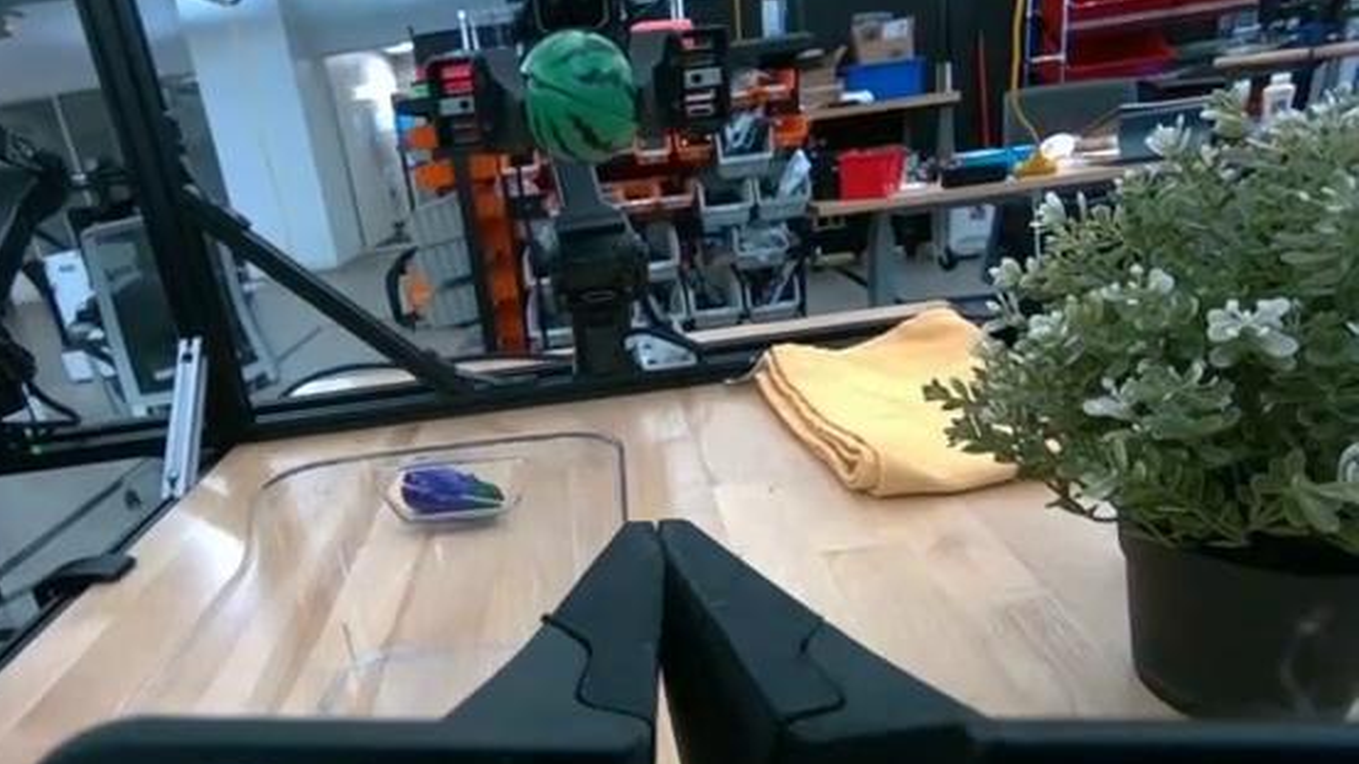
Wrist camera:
Q1. If the photo were cut vertically halfway between the green ball at (581, 89) and the bushy potted plant at (1158, 391), would the green ball at (581, 89) be on the left or right piece?
A1. Left.

Q2. At a constant speed, which of the bushy potted plant at (1158, 391) or the green ball at (581, 89) would the camera reach later if heading straight for it?
A2. The green ball.

Q3. If this photo were printed on thin paper and held up to a light, would the green ball at (581, 89) look to the right or left of the bushy potted plant at (1158, 391) when seen from the front?
A3. Left.

Q4. If this picture were rotated 90 degrees clockwise, which of the green ball at (581, 89) or the bushy potted plant at (1158, 391) would be further left?
A4. The bushy potted plant.

